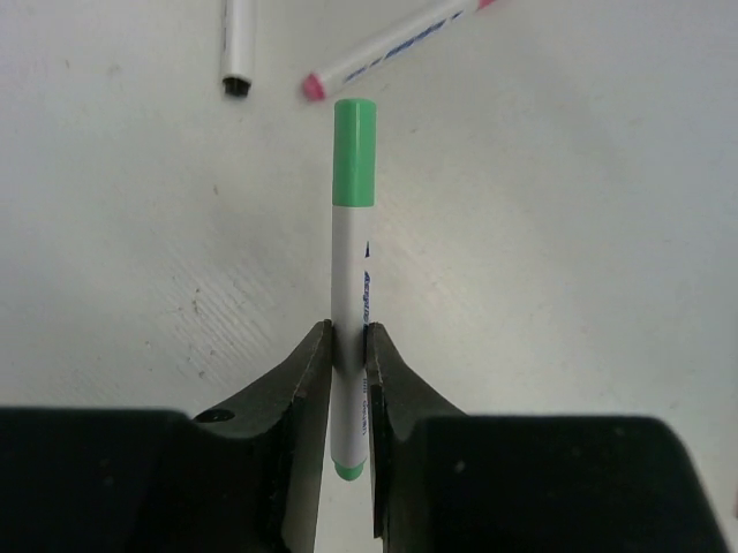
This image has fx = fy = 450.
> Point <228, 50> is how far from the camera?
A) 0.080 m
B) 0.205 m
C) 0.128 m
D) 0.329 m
B
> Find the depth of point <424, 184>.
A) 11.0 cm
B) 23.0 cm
B
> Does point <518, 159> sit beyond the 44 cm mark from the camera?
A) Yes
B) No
B
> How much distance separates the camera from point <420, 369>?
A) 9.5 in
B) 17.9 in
A
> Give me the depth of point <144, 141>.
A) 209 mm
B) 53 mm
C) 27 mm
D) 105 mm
A
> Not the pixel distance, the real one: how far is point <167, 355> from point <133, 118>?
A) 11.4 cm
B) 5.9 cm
A
